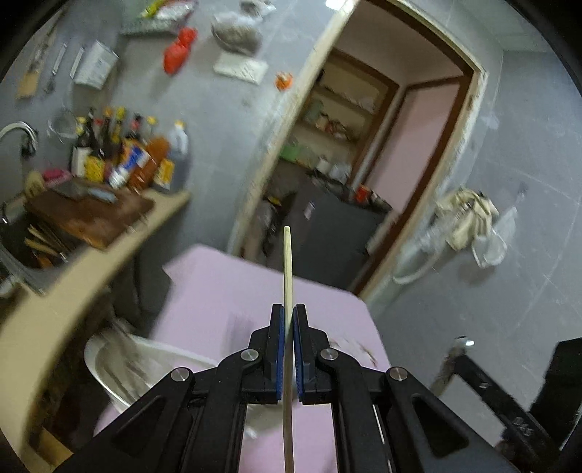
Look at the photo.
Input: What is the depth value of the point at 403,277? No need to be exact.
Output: about 38 inches
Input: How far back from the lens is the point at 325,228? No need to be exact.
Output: about 51 inches
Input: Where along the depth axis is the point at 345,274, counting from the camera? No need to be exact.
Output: about 58 inches
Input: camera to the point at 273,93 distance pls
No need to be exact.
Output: about 24 inches
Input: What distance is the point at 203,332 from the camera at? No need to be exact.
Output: about 13 inches
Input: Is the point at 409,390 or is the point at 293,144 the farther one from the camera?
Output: the point at 293,144
